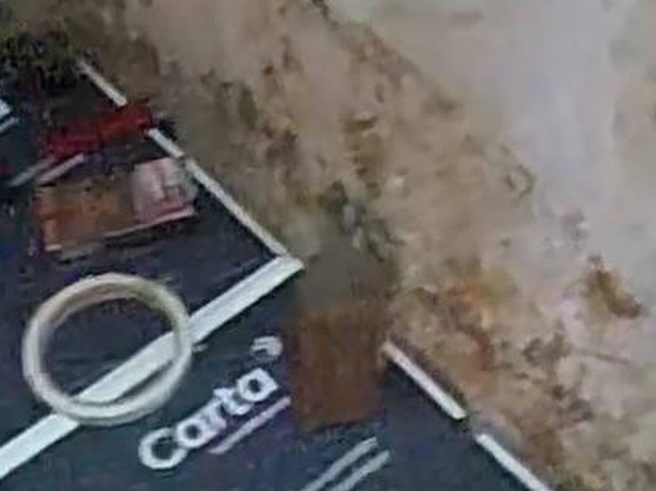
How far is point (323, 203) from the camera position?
2.351 ft

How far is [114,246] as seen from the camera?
74.2cm

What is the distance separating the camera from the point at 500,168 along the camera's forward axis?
57.5 centimetres

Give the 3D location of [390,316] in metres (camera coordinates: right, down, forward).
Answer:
(0.035, 0.040, 0.698)

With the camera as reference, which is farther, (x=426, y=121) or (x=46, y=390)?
(x=46, y=390)

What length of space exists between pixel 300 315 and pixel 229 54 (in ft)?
0.553

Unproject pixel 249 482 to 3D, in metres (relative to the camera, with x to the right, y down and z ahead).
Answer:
(-0.043, 0.126, 0.664)

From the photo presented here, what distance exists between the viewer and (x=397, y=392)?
688 mm

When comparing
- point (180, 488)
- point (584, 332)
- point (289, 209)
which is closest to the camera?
point (584, 332)

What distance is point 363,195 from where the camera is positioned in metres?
0.679

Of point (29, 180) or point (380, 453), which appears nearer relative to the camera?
point (380, 453)

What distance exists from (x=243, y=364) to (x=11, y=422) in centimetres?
13.5

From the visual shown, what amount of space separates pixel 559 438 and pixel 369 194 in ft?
0.528

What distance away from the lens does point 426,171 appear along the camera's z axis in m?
0.613

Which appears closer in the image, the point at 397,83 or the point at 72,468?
the point at 397,83

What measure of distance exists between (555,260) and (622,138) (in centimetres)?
9.4

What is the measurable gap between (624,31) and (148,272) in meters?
0.370

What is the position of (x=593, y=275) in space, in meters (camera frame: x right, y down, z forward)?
(0.116, 0.012, 0.547)

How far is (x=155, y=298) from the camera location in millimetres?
722

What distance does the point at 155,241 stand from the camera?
747 mm

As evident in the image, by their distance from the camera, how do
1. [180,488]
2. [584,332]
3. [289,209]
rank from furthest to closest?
1. [289,209]
2. [180,488]
3. [584,332]

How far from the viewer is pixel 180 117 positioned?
0.798 meters

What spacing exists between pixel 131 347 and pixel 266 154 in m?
0.151
